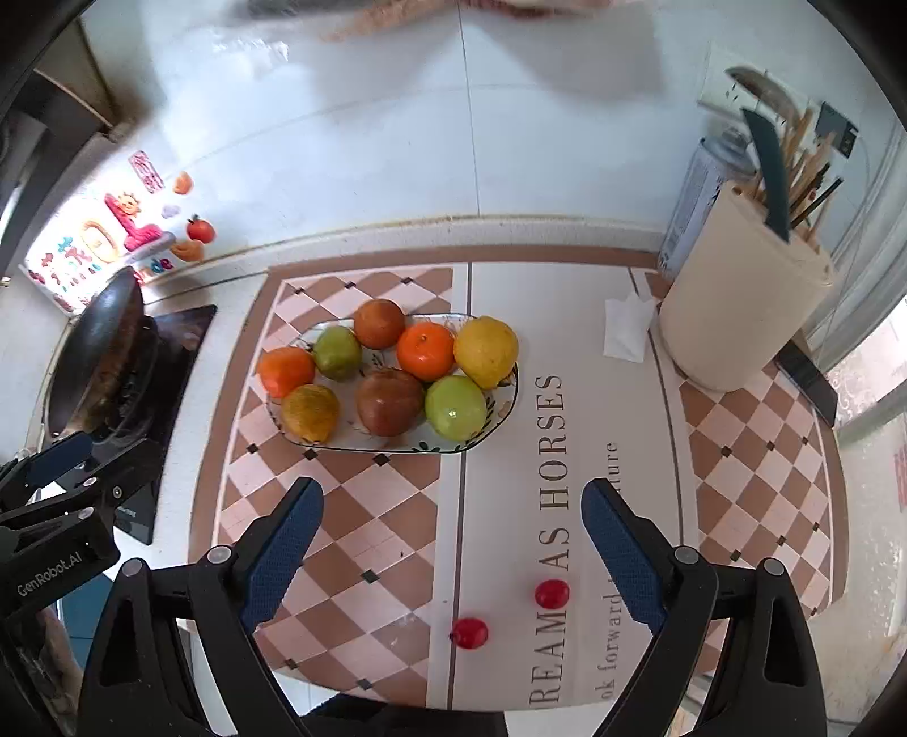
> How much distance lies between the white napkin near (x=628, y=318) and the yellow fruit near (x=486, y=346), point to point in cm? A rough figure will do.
18 centimeters
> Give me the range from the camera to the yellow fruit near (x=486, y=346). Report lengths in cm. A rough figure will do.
31 centimeters
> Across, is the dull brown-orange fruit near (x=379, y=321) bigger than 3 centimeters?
Yes
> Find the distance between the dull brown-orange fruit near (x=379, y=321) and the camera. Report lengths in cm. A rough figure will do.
34 centimeters
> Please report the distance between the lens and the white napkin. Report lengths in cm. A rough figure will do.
36 centimeters
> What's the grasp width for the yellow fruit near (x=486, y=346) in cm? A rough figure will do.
6 centimeters
